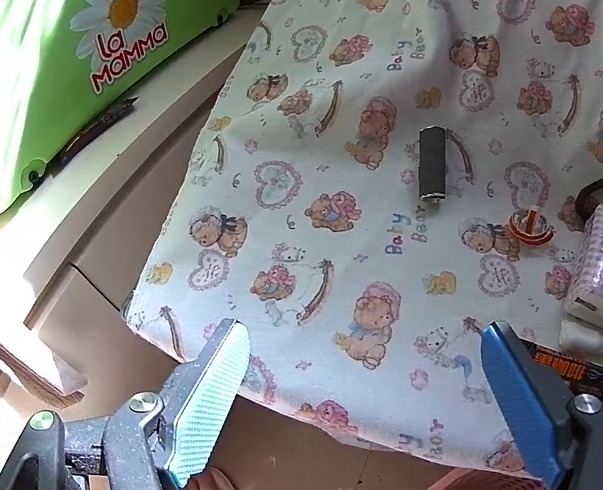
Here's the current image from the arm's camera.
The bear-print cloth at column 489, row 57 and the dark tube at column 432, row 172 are 9.0 centimeters apart.
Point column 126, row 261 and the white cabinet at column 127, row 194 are 6.0 centimeters apart.
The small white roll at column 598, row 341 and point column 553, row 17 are 20.4 centimeters apart.
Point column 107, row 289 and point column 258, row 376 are 19.8 centimeters apart.
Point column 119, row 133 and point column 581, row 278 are 35.2 centimeters apart.
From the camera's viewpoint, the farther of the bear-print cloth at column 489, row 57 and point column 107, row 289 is point column 107, row 289.
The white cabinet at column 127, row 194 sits 30.7 centimeters from the camera.
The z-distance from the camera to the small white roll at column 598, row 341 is 15.2 centimeters.
